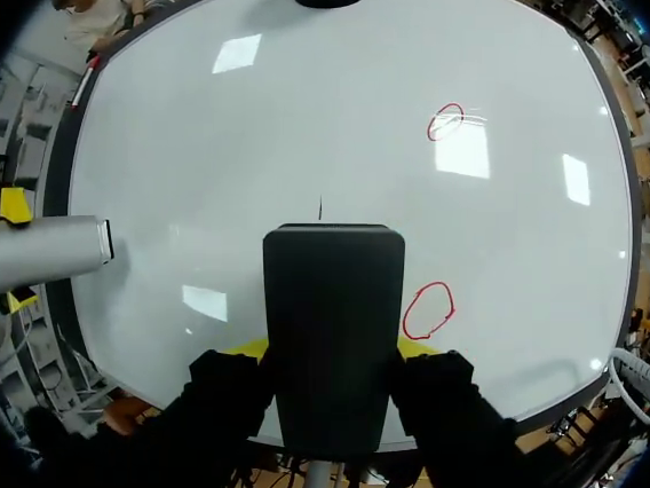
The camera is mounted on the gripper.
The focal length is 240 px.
What's the range from the camera to the surface at (429, 185)? Answer in a sentence. From where the picture was taken, the surface at (429, 185) is about 6.5 inches away.
What's the range from the camera to the surface at (268, 93)? Answer in a sentence. From where the picture was taken, the surface at (268, 93) is about 6.9 inches away.
What's the range from the camera to the surface at (378, 252)? Answer in a sentence. From where the picture was taken, the surface at (378, 252) is about 3.1 inches away.
What's the range from the camera to the surface at (250, 93)? Answer in a sentence. From where the picture was taken, the surface at (250, 93) is about 7.0 inches away.
What's the range from the camera to the surface at (123, 276)? Answer in a sentence. From where the picture was taken, the surface at (123, 276) is about 8.0 inches away.
What's the range from the camera to the surface at (469, 253)? Answer in a sentence. From where the picture was taken, the surface at (469, 253) is about 6.4 inches away.
From the camera, how far is the surface at (223, 322)? Answer in a sentence. From the viewpoint of this photo, the surface at (223, 322) is 7.5 inches away.
